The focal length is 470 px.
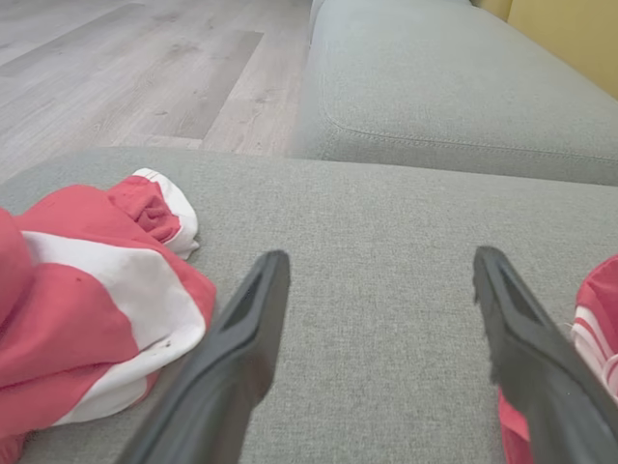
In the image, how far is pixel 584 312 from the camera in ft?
0.651

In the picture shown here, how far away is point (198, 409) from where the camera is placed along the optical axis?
0.070m

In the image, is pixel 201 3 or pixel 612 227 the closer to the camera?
pixel 612 227

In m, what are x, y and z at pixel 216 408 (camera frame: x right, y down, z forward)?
(-0.013, 0.026, 0.071)

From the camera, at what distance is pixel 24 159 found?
45.05 inches

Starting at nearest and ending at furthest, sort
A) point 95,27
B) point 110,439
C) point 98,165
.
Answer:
point 110,439, point 98,165, point 95,27

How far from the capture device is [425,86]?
66.5 cm

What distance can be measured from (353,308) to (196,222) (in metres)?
0.125

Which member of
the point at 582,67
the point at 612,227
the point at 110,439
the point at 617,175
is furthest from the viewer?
the point at 582,67

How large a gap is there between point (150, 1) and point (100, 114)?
156.0cm

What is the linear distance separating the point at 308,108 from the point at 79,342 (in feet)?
1.852

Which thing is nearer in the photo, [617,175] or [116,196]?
[116,196]

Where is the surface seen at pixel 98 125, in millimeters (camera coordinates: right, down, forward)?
(-550, -283, 1322)

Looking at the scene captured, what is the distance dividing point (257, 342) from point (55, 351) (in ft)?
0.434

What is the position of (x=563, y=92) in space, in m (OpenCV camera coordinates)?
(0.414, -0.229, 0.715)

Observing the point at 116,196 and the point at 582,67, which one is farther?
the point at 582,67

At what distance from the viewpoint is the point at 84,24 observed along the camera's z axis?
6.943ft

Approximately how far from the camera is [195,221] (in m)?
0.320

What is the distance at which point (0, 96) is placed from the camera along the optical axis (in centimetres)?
142.5

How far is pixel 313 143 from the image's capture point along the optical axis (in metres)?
0.633

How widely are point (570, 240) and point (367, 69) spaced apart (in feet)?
1.587

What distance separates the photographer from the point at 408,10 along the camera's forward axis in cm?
113.4

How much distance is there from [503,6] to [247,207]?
4.964 ft
